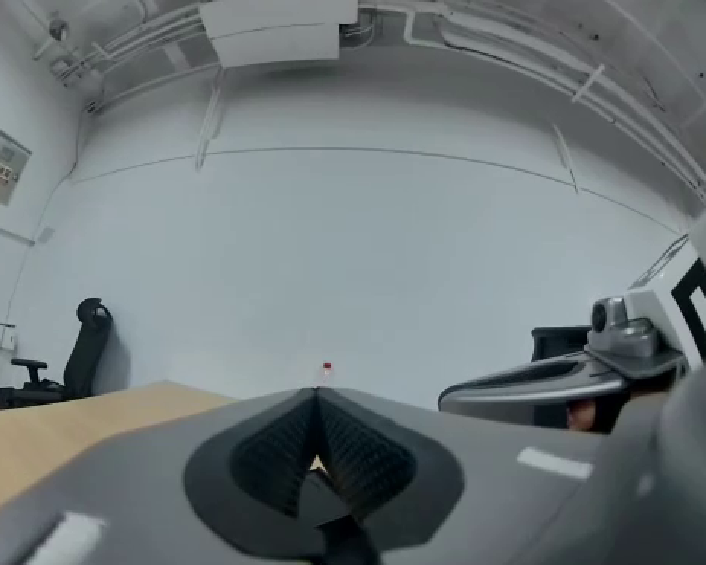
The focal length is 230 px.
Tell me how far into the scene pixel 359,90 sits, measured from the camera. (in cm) Approximately 142.3 centimeters
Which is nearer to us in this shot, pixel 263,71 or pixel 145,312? Pixel 145,312
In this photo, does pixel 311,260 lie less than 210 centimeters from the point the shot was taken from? Yep
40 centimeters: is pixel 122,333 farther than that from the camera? Yep
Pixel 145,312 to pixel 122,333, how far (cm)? Approximately 23.0 centimeters
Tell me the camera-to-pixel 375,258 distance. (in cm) Approximately 113.7 centimeters
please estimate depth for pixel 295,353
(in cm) Approximately 101.6 centimeters
